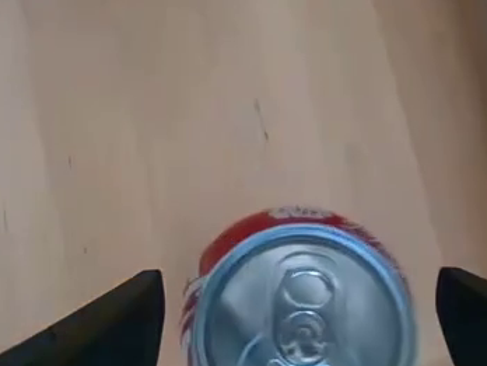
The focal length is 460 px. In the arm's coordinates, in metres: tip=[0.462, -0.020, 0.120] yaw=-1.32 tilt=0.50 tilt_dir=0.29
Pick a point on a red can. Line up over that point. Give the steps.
Red can: pixel (298, 331)
Where the gripper would land: (297, 292)
Gap right in the image ~ 0.001 m
Gap up in the image ~ -0.009 m
Image right, in the arm's axes = (cos(yaw), sin(yaw)) = (cos(-1.32), sin(-1.32)) = (0.248, -0.969)
Image up, in the arm's axes = (-sin(yaw), cos(yaw)) = (0.969, 0.248)
Move = gap right * image right + gap up * image up = 0.001 * (0.248, -0.969) + (-0.009) * (0.969, 0.248) = (-0.008, -0.003) m
New position = tip + move = (0.462, -0.020) + (-0.008, -0.003) = (0.454, -0.023) m
Distance to move = sqrt((-0.008)**2 + (-0.003)**2) = 0.009 m
Lined up before moving (within 0.02 m)? 0.009 < 0.02, so yes
